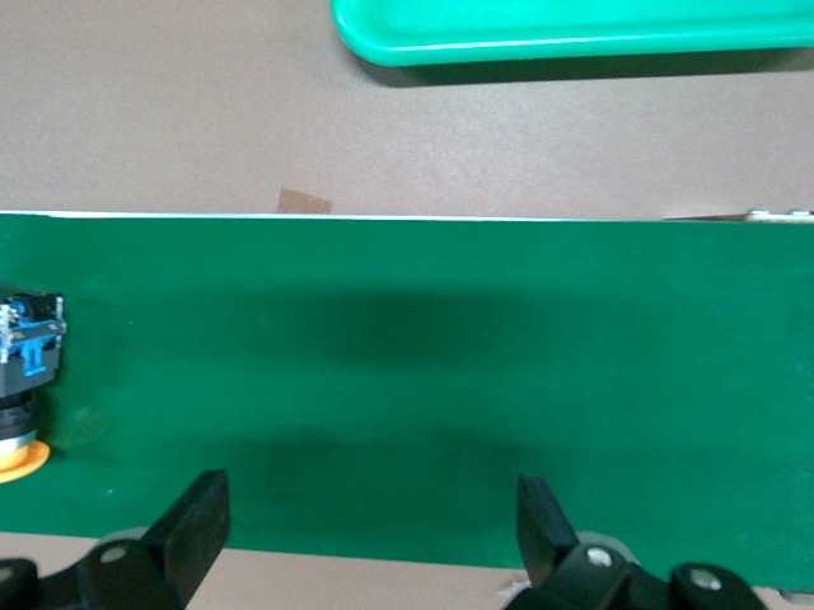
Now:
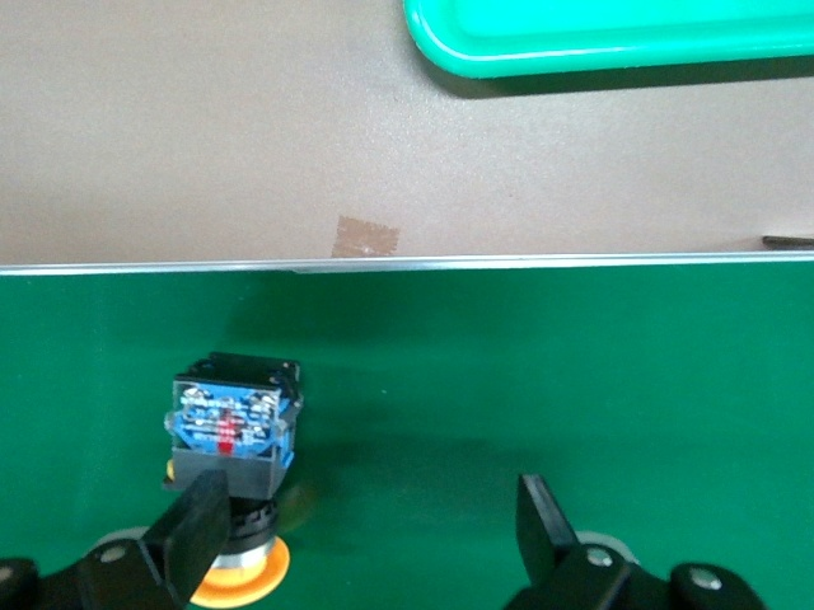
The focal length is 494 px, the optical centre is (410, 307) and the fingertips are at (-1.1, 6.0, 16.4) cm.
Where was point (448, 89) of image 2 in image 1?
[377, 79]
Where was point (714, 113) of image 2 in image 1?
[613, 105]
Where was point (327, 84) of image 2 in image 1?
[273, 72]
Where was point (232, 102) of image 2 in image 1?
[191, 86]
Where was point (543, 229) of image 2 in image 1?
[461, 205]
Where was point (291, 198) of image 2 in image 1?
[239, 171]
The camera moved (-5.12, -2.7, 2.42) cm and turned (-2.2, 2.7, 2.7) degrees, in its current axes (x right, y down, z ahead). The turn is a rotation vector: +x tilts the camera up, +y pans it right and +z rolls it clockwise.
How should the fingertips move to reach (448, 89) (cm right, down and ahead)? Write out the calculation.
Match in image 1: (377, 79)
Lens distortion: small
Without the rotation = (377, 79) rotated by (2.2, -2.7, -2.7) degrees = (341, 57)
Parallax in x = 341 - 448 = -107 px
Pixels from centre = 341 - 410 = -69 px
Depth = (focal length * move right - pixels from centre * move ahead) / parallax = (494 * (-5.12) - (-69) * 2.42) / (-107) = (-2529.28 - (-166.98)) / (-107) = -2362.3 / (-107) = 22.1 cm
Right of the camera = (x - centre x) * depth / focal length = (448 - 410) * 22.1 / 494 = 1.7 cm
Down from the camera = (y - centre y) * depth / focal length = (89 - 307) * 22.1 / 494 = -9.8 cm
From the fingertips = (right, down, depth) - fingertips = (1.7, -9.8, 22.1) - (-1.1, 6.0, 16.4) = (2.8, -15.8, 5.7) cm
Between the fingers? no
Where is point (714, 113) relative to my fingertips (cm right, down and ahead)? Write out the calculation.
Match in image 1: (613, 105)
Lens distortion: small
Without the rotation = (613, 105) rotated by (2.2, -2.7, -2.7) degrees = (579, 77)
Parallax in x = 579 - 714 = -135 px
Pixels from centre = 579 - 410 = 169 px
Depth = (focal length * move right - pixels from centre * move ahead) / parallax = (494 * (-5.12) - 169 * 2.42) / (-135) = (-2529.28 - 408.98) / (-135) = -2938.26 / (-135) = 21.8 cm
Right of the camera ≈ 13.6 cm
Down from the camera ≈ -8.7 cm
From the fingertips = (right, down, depth) - fingertips = (13.6, -8.7, 21.8) - (-1.1, 6.0, 16.4) = (14.7, -14.7, 5.4) cm
Between the fingers? no
